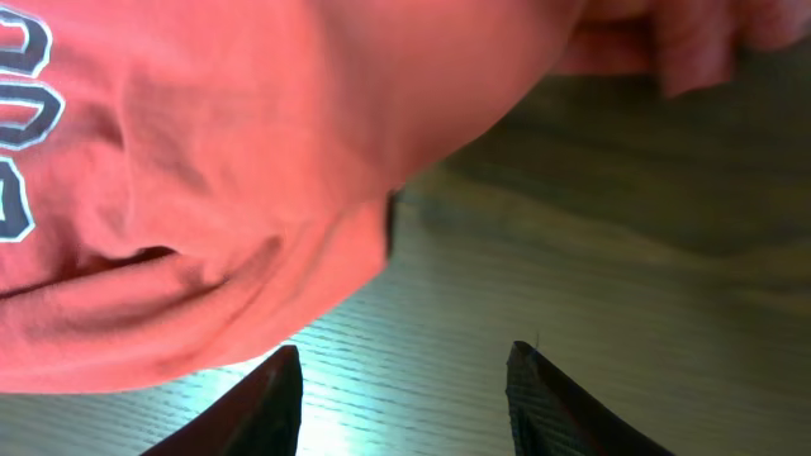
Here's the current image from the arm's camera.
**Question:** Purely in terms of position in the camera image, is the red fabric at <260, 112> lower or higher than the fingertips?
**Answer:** higher

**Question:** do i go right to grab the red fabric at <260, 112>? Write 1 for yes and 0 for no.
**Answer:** 0

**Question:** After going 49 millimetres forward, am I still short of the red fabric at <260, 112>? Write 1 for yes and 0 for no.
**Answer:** 1

